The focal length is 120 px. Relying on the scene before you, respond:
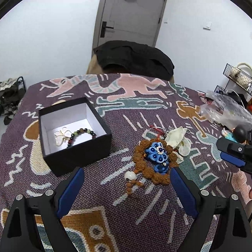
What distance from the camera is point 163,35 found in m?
1.230

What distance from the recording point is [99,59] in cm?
52.8

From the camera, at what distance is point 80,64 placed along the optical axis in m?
1.377

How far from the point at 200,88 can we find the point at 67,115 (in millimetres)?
1135

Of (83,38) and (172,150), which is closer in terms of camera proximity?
(172,150)

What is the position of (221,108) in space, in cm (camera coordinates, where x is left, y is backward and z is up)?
(-39.5, -37.5, 8.2)

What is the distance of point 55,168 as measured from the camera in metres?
0.141

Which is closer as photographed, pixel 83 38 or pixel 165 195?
pixel 165 195

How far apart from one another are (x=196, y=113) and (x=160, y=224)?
389 mm

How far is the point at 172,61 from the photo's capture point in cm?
121.3

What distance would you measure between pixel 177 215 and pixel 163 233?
3.9 cm

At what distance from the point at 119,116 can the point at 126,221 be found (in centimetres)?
22.9

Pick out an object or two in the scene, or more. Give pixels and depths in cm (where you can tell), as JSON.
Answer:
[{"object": "bench", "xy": [106, 194], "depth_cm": 15.6}, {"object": "brown bead bracelet", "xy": [148, 173]}, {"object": "black box", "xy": [75, 136], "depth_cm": 22.2}]

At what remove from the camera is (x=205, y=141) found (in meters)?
0.286

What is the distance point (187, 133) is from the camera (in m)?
0.294

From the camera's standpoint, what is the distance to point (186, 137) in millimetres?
282

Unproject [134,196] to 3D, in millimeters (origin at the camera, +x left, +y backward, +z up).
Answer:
(-13, -158, -107)

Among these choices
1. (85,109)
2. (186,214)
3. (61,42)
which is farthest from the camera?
(61,42)
